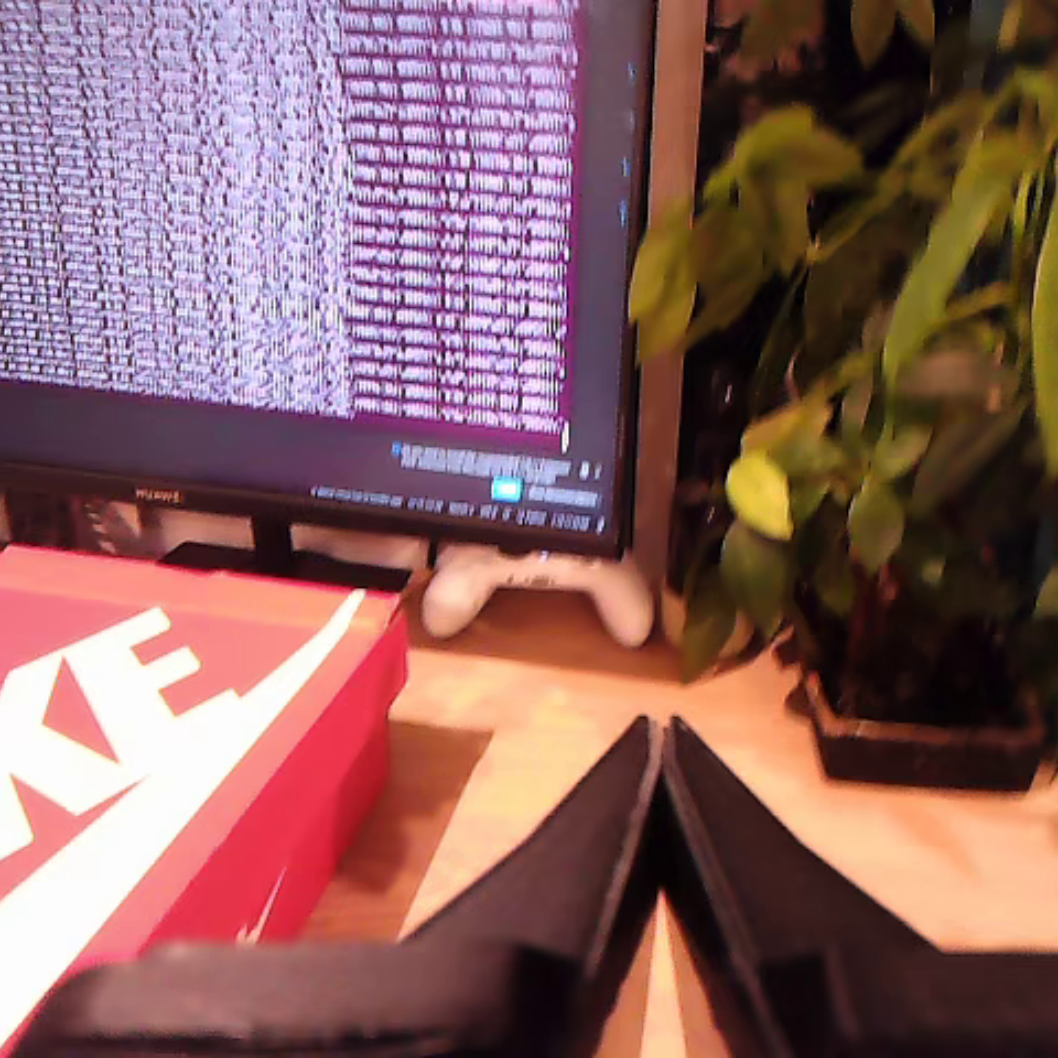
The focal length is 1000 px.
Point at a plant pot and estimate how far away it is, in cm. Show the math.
Pixel: (931, 739)
Edge pixels: (812, 725), (1034, 773)
Apparent size = √((1034 - 812)² + (773 - 725)²) = 227 px
True size ≈ 12.2 cm
Depth = focal length × true size / apparent size = 1000 × 12.2 / 227 = 53.7 cm
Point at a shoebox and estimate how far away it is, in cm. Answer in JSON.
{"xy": [126, 748], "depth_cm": 39.4}
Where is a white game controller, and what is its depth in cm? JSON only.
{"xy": [618, 598], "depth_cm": 67.8}
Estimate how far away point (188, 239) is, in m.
0.534
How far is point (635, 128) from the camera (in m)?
0.471
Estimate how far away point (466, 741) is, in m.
0.580
